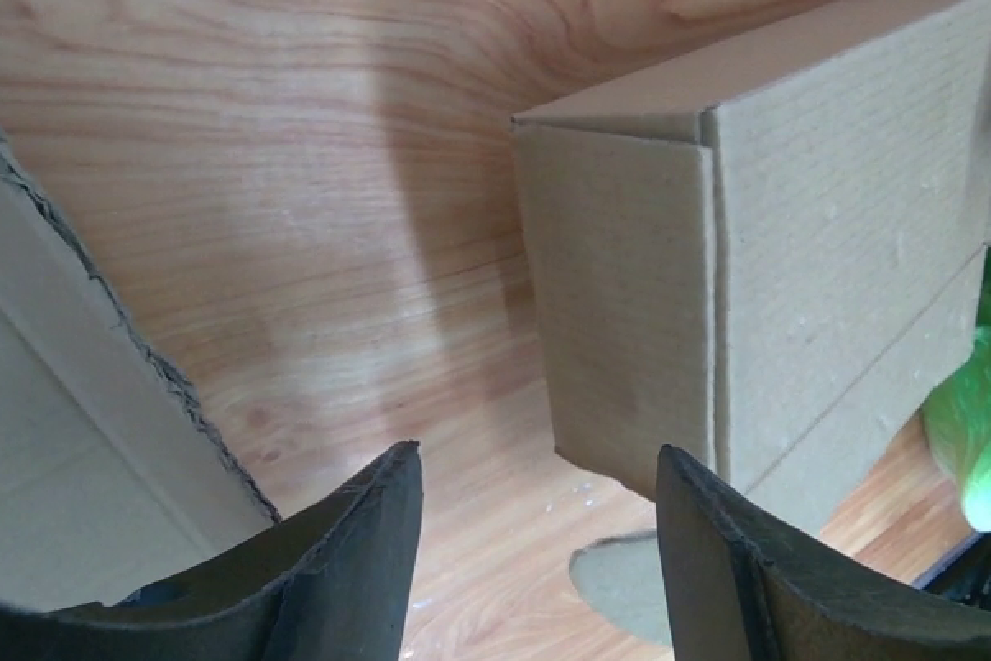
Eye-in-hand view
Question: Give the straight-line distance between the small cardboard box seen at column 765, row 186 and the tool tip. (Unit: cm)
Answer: 7.1 cm

